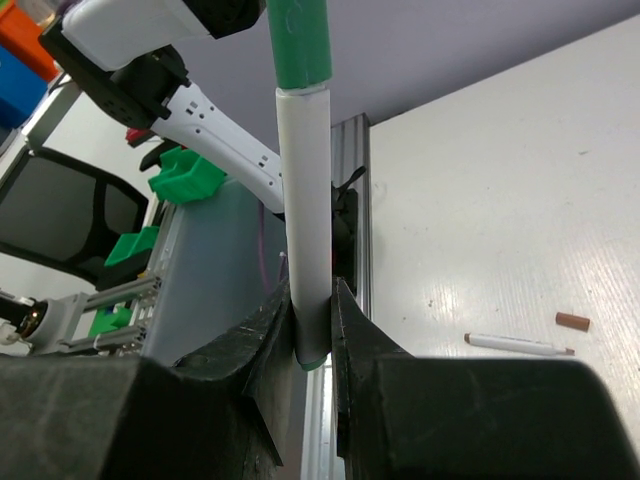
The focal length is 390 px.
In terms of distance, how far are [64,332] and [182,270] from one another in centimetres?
35.0

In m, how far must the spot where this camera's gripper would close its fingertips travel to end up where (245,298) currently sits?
0.59

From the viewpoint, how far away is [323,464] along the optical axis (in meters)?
0.49

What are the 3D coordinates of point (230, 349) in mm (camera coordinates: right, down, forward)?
(-20, 23, 82)

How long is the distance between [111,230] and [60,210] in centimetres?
18.6

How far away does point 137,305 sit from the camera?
89.8cm

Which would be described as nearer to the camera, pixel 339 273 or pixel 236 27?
pixel 236 27

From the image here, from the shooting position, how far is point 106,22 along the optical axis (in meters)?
0.33

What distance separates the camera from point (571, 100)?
1.861 ft

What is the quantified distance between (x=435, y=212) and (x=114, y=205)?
4.414 ft

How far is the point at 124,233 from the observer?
137.2 centimetres

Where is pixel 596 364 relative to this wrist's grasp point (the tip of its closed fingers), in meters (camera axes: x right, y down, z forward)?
(0.277, 0.109, 0.244)

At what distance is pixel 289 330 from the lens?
115 millimetres

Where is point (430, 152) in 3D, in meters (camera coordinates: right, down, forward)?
(0.173, -0.144, 0.663)

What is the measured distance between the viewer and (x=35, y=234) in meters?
1.24

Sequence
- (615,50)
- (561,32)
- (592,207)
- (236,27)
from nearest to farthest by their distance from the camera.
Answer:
(236,27), (592,207), (615,50), (561,32)

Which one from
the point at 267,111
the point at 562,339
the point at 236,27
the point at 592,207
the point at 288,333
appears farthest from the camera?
the point at 267,111

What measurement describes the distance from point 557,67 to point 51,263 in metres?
1.44

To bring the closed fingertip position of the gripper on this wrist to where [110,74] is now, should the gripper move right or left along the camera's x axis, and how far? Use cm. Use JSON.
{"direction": "left", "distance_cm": 21.8}

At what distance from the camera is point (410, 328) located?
20.51 inches

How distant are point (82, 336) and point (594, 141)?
44.42 inches

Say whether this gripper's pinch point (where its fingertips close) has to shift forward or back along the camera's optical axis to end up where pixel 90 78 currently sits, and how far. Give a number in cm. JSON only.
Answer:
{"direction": "forward", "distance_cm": 24.2}

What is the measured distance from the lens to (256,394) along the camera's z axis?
0.216 ft

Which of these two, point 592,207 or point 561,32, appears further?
point 561,32

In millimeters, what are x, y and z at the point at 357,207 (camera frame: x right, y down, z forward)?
(51, -52, 675)

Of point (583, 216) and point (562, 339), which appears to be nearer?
point (562, 339)

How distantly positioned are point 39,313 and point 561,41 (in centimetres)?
122.7
